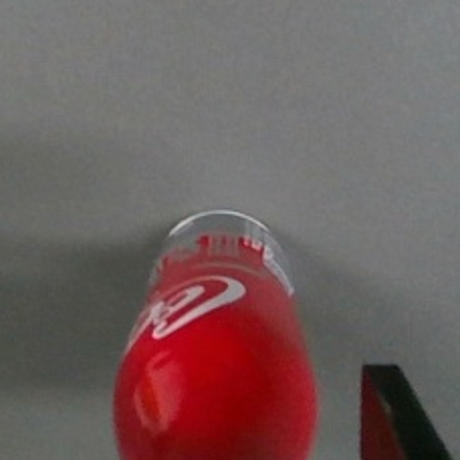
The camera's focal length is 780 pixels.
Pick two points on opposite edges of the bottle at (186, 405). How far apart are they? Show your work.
True size ≈ 4.8 cm
Endpoints: (113, 405), (317, 405)
Apparent size = 317 − 113 = 204 px
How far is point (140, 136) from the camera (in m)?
0.296
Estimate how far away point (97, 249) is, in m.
0.301
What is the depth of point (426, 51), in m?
0.289
